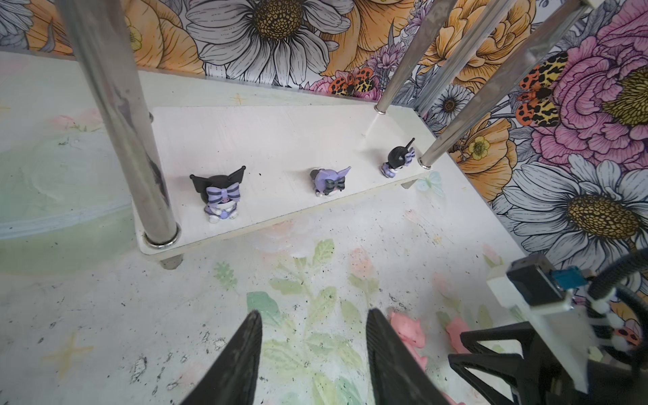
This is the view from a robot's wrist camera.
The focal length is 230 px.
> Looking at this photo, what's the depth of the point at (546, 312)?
188 millimetres.
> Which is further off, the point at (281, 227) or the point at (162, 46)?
The point at (162, 46).
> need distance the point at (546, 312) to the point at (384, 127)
390 millimetres.
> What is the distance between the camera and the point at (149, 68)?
465 millimetres.
